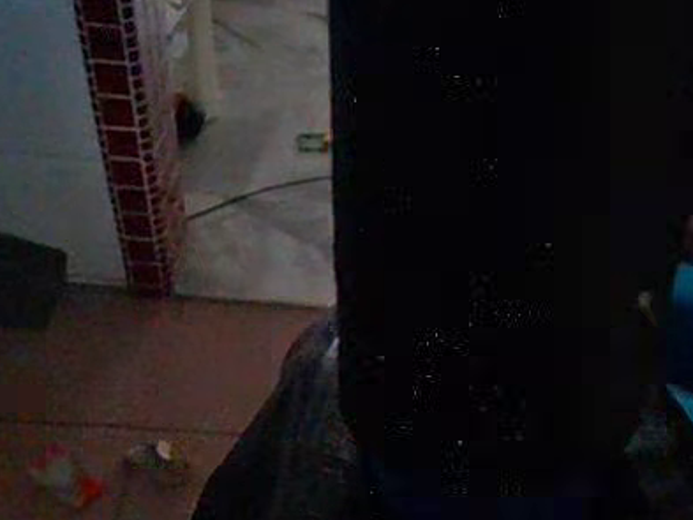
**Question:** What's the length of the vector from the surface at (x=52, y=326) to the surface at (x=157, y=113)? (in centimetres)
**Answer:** 37.2cm

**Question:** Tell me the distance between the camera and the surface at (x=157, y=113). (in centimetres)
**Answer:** 106.7cm

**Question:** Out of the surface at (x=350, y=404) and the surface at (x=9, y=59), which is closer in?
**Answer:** the surface at (x=350, y=404)

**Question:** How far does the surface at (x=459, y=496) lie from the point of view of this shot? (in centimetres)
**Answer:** 6.0cm

